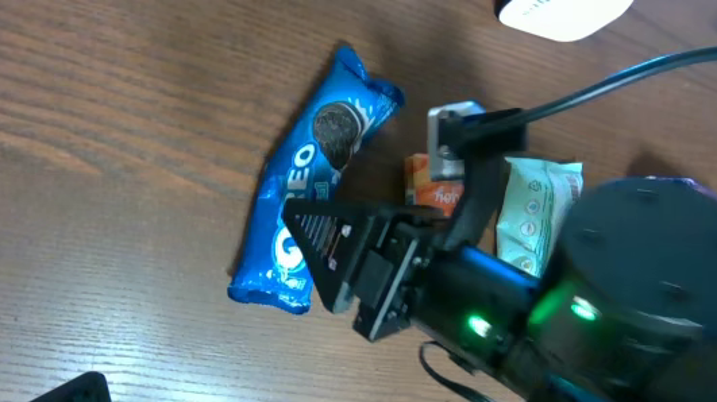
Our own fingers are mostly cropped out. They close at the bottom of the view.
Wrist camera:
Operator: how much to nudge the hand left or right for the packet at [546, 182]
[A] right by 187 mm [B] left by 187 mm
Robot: [A] right by 187 mm
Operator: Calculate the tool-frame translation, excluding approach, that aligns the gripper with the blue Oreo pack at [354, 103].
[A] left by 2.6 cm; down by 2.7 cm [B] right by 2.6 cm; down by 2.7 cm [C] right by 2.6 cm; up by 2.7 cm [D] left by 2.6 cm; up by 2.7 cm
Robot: [C] right by 2.6 cm; up by 2.7 cm
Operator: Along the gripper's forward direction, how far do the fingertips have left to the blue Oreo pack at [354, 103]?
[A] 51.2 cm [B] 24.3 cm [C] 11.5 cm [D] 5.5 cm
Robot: [B] 24.3 cm
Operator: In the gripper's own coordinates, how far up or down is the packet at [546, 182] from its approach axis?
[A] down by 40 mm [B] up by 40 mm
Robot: [A] down by 40 mm
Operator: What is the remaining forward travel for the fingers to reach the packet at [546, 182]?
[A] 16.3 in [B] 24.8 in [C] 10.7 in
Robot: [C] 10.7 in
